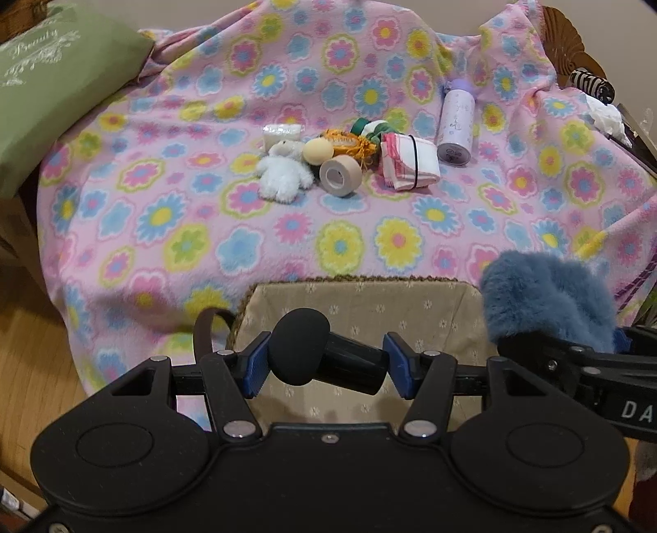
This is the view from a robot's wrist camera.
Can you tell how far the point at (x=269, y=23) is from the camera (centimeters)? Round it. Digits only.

41

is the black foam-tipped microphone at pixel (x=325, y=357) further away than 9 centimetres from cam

Yep

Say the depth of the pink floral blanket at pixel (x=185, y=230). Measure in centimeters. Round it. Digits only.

30

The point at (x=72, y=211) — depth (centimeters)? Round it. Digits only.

30

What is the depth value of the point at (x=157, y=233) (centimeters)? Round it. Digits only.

29

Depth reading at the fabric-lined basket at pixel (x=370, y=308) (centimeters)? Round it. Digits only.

30

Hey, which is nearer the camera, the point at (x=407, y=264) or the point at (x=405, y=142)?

point at (x=407, y=264)

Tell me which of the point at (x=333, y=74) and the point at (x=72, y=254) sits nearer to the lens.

point at (x=72, y=254)

